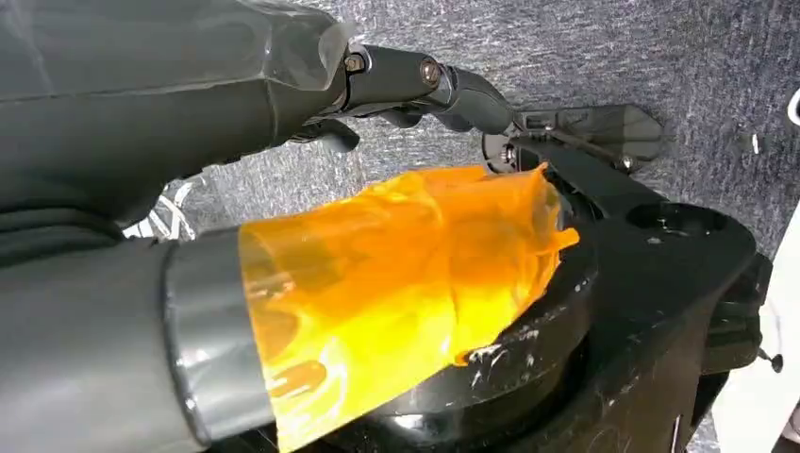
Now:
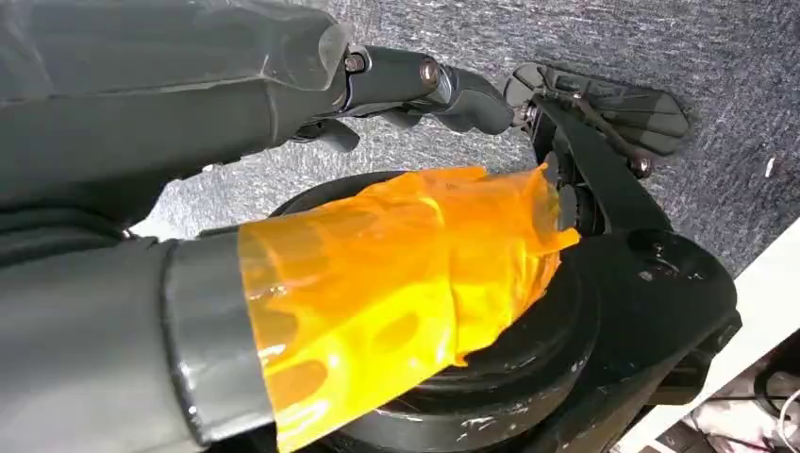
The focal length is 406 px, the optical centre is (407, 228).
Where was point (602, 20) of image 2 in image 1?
[549, 60]
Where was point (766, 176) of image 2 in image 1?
[756, 153]
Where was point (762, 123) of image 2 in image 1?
[729, 106]
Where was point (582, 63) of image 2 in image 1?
[545, 101]
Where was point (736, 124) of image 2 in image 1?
[706, 113]
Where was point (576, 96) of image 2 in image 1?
[549, 128]
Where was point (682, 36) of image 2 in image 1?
[625, 53]
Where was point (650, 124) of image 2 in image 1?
[626, 135]
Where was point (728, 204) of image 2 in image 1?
[732, 189]
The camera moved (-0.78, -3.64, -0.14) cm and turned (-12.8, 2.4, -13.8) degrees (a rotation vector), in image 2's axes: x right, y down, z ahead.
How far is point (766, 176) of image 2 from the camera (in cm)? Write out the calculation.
In image 1: (756, 153)
Lens distortion: small
Without the rotation = (756, 153) rotated by (12.8, -2.4, 13.8) degrees = (760, 146)
Disparity in y = 146 - 176 = -30 px
Pixels from centre = 146 - 228 = -82 px
Depth = (focal length × move down - pixels from centre × move ahead) / disparity = (406 × (-3.64) - (-82) × (-0.14)) / (-30) = (-1477.84 - 11.48) / (-30) = -1489.32 / (-30) = 49.6 cm
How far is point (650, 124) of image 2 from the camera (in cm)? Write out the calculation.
In image 1: (626, 135)
Lens distortion: small
Without the rotation = (626, 135) rotated by (12.8, -2.4, 13.8) degrees = (645, 95)
Disparity in y = 95 - 124 = -29 px
Pixels from centre = 95 - 228 = -133 px
Depth = (focal length × move down - pixels from centre × move ahead) / disparity = (406 × (-3.64) - (-133) × (-0.14)) / (-29) = (-1477.84 - 18.62) / (-29) = -1496.46 / (-29) = 51.6 cm
